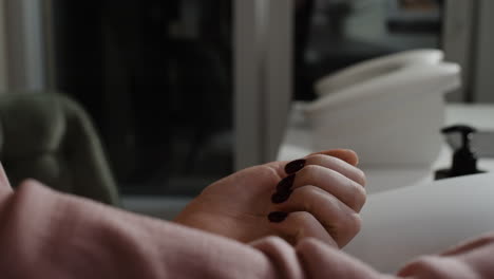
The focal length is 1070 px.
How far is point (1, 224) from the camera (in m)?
0.81
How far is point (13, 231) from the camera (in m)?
0.80
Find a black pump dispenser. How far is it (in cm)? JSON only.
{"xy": [460, 154], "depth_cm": 158.2}
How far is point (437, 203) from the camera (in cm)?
114.2
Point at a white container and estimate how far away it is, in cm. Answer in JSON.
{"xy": [384, 112], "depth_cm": 188.2}
